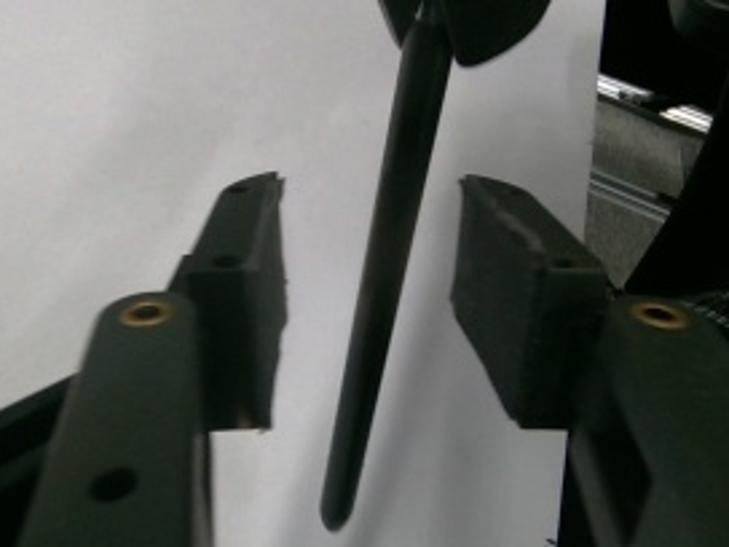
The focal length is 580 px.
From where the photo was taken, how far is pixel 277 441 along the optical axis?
0.172 metres

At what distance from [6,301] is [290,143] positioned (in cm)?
12.6

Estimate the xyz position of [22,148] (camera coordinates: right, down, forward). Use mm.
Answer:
(-129, -47, 213)

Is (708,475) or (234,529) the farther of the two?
(234,529)

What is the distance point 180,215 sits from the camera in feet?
0.698

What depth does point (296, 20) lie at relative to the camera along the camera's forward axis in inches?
12.05

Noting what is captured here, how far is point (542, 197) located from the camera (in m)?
0.270

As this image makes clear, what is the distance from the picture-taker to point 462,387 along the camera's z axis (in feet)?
0.653

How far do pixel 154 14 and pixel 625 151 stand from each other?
1.543 metres

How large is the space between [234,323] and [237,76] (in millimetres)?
211

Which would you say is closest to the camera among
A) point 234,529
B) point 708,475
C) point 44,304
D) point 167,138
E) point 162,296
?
point 708,475

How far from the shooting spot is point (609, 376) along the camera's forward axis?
0.076 metres

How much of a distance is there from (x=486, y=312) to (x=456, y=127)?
0.649 ft

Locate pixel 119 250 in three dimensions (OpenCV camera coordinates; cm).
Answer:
(-8.5, -0.8, 19.8)

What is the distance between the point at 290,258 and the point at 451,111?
5.09 inches

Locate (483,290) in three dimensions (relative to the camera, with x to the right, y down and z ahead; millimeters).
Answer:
(21, 3, 105)

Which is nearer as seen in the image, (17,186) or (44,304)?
(44,304)

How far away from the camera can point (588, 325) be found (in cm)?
8.7

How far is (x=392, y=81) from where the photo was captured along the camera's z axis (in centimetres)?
29.3

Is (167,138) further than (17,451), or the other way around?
(167,138)

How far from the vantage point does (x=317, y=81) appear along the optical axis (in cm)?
27.9

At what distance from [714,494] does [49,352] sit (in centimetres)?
17.3

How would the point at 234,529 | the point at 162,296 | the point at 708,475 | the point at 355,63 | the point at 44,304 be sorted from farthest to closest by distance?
the point at 355,63
the point at 44,304
the point at 234,529
the point at 162,296
the point at 708,475
